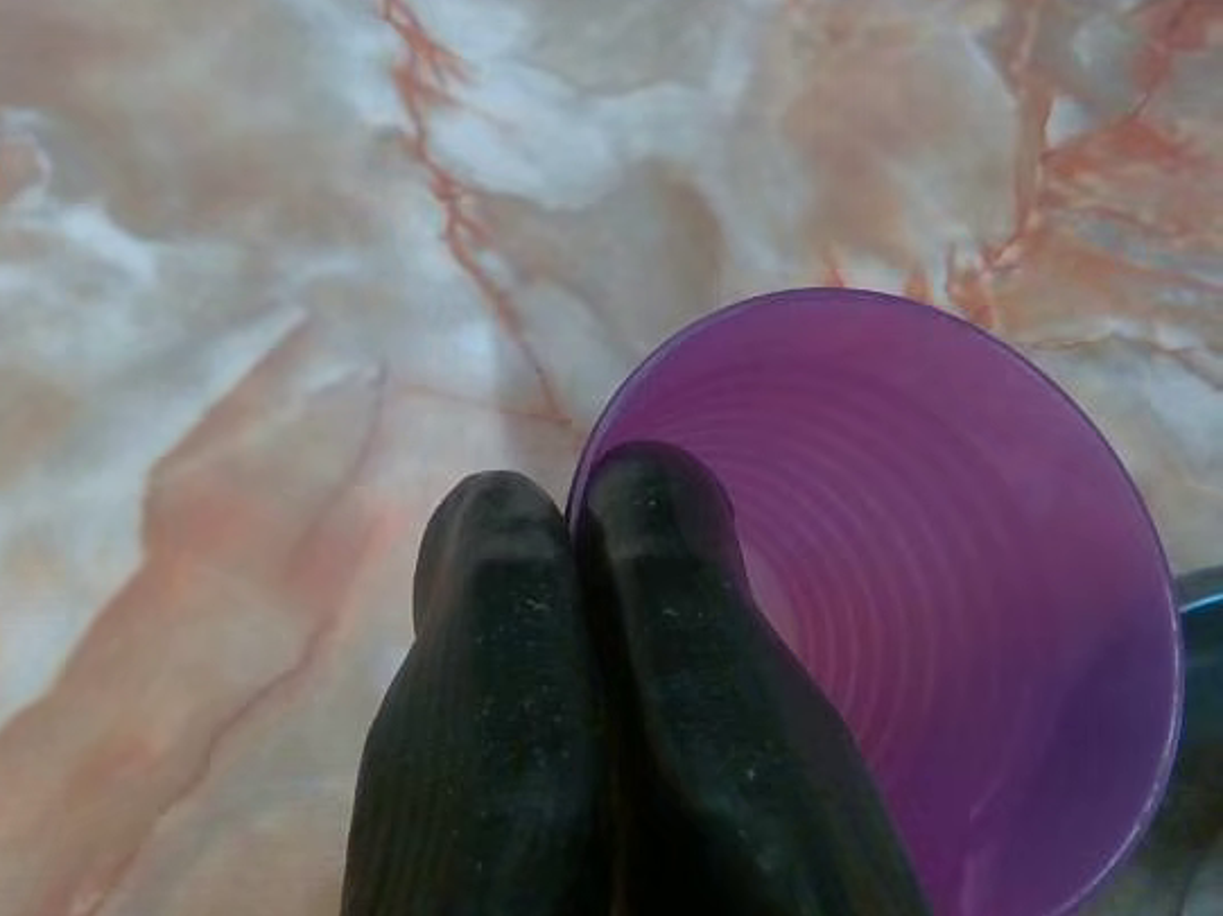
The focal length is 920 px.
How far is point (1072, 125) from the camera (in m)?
0.303
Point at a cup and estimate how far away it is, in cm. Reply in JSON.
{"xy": [952, 652], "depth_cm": 13.5}
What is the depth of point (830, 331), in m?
0.125
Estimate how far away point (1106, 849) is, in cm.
10.5
